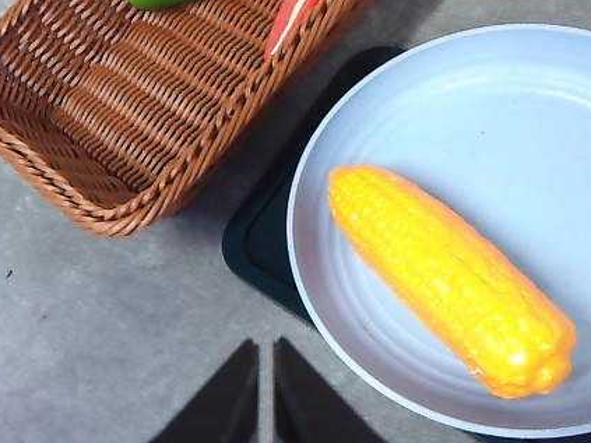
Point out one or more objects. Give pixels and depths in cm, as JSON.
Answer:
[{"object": "plate", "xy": [587, 125], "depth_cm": 31.7}, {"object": "basket", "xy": [85, 111], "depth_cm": 40.1}, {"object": "corn", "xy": [454, 278], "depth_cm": 26.1}]

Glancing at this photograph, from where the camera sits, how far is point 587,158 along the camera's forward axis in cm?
31.1

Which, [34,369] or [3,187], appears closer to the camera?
[34,369]

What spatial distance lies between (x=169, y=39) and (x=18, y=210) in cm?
14.9

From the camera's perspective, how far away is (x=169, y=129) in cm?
38.2

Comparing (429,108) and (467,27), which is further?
(467,27)

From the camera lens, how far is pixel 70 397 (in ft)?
1.094

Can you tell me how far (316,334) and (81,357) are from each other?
131mm

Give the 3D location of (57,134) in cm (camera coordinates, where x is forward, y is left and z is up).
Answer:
(39.0, 15.0, 5.5)

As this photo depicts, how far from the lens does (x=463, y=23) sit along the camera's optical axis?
1.229ft

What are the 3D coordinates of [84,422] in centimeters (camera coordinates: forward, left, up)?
(32.5, 10.9, -10.4)

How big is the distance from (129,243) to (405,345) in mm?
170

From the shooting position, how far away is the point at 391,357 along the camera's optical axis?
0.953 ft

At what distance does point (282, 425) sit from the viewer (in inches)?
3.87

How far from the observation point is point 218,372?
10.4cm

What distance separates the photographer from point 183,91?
15.38 inches

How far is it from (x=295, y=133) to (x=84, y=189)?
123mm

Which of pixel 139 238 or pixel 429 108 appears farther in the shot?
pixel 139 238
